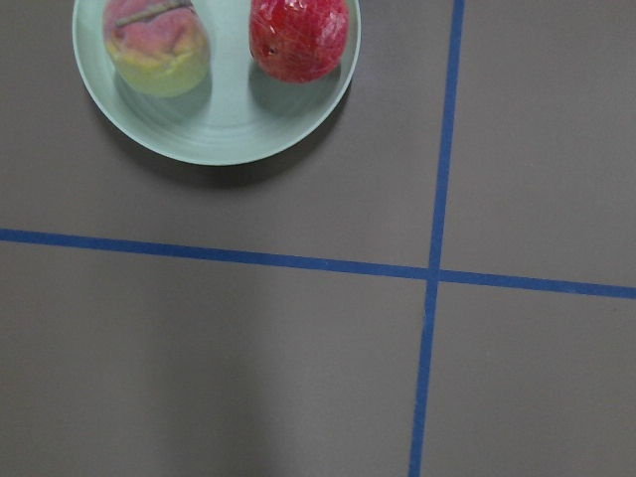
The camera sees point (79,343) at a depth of 37.9 cm.
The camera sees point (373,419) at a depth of 38.9 cm.
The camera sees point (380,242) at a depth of 39.5 cm.
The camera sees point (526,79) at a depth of 40.8 cm.
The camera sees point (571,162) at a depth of 40.7 cm.
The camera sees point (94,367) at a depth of 37.8 cm.
